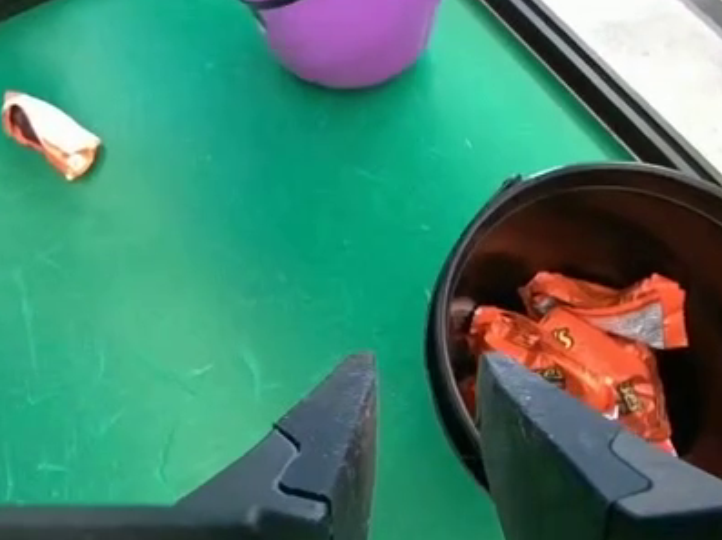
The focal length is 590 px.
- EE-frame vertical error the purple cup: Up by 8.1 centimeters
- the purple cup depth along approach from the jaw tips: 25.0 centimeters
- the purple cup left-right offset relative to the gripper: Left by 3.2 centimeters
